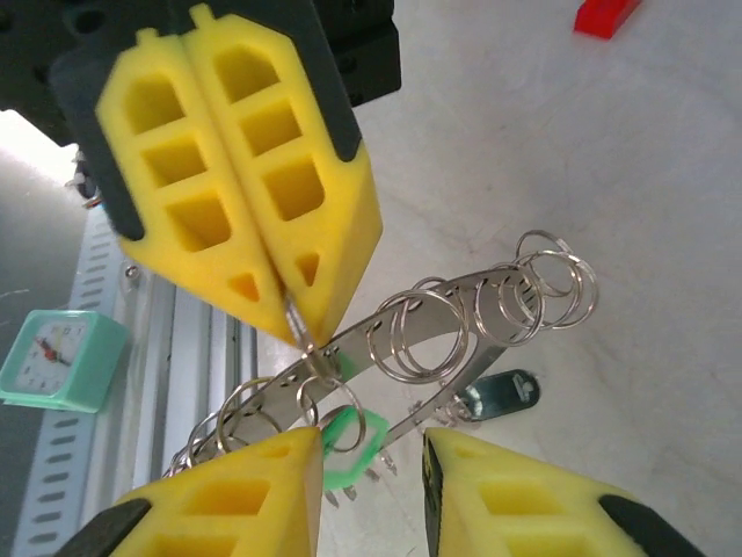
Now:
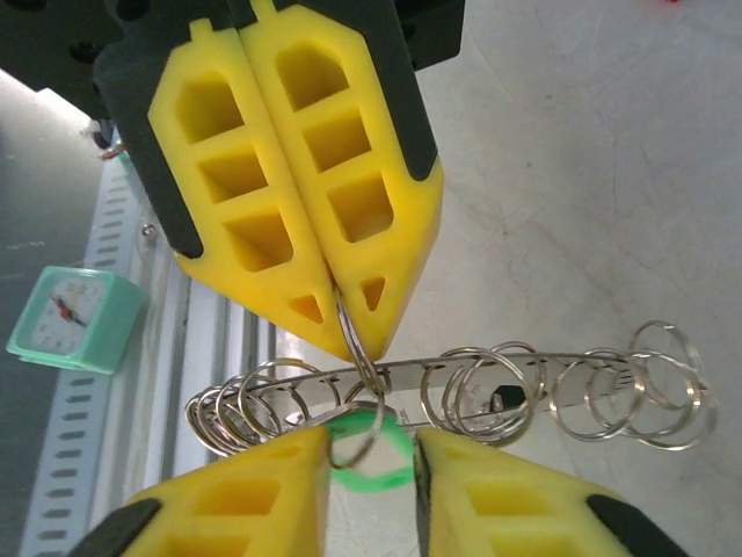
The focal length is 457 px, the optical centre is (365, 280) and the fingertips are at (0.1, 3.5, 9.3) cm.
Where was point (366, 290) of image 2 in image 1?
[304, 268]
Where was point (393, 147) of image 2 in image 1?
[321, 132]
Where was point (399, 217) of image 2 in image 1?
[329, 195]
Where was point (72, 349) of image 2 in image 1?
[56, 388]
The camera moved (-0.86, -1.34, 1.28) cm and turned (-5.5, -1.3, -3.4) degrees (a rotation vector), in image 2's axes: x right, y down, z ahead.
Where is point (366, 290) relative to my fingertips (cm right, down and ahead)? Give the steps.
Same point in image 1: (304, 268)
Lens distortion: small
Without the rotation = (304, 268) rotated by (5.5, 1.3, 3.4) degrees = (316, 221)
Disparity in y = 221 - 290 = -69 px
Pixels from centre = 221 - 280 = -59 px
Depth = (focal length * move down - pixels from centre * move ahead) / disparity = (457 * (-1.34) - (-59) * 1.28) / (-69) = (-612.38 - (-75.52)) / (-69) = -536.86 / (-69) = 7.8 cm
Right of the camera = (x - centre x) * depth / focal length = (366 - 365) * 7.8 / 457 = 0.0 cm
Down from the camera = (y - centre y) * depth / focal length = (290 - 280) * 7.8 / 457 = 0.2 cm
Offset = (right, down, depth) - fingertips = (0.0, 0.2, 7.8) - (0.1, 3.5, 9.3) = (-0.1, -3.3, -1.5) cm
Between the fingers? no
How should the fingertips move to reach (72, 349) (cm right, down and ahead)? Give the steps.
Same point in image 1: (56, 388)
Lens distortion: small
Without the rotation = (56, 388) rotated by (5.5, 1.3, 3.4) degrees = (71, 324)
Disparity in y = 324 - 349 = -25 px
Pixels from centre = 324 - 280 = 44 px
Depth = (focal length * move down - pixels from centre * move ahead) / disparity = (457 * (-1.34) - 44 * 1.28) / (-25) = (-612.38 - 56.32) / (-25) = -668.7 / (-25) = 26.7 cm
Right of the camera ≈ -17.3 cm
Down from the camera ≈ 4.1 cm
Offset = (right, down, depth) - fingertips = (-17.3, 4.1, 26.7) - (0.1, 3.5, 9.3) = (-17.4, 0.6, 17.4) cm
Between the fingers? no
